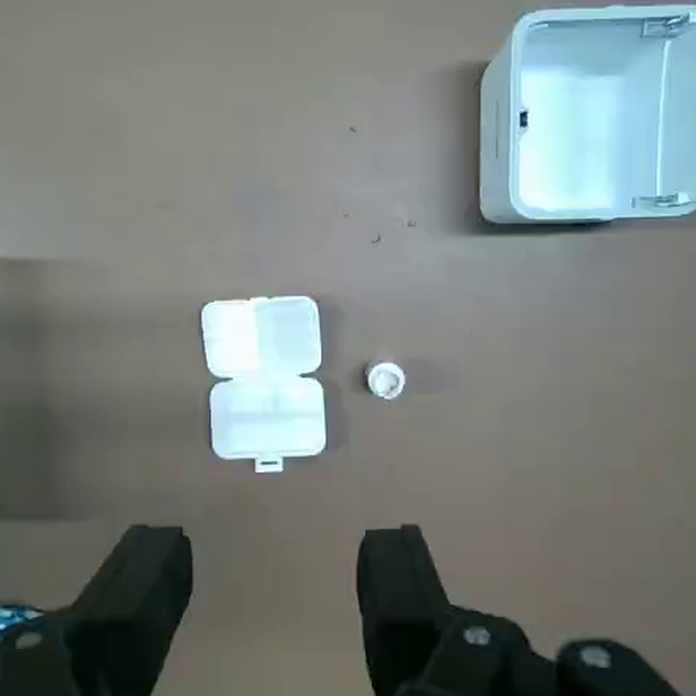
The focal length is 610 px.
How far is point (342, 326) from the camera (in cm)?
59.2
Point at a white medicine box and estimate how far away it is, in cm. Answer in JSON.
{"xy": [621, 112], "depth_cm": 54.1}
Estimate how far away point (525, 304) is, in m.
0.585
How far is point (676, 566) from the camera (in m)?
0.625
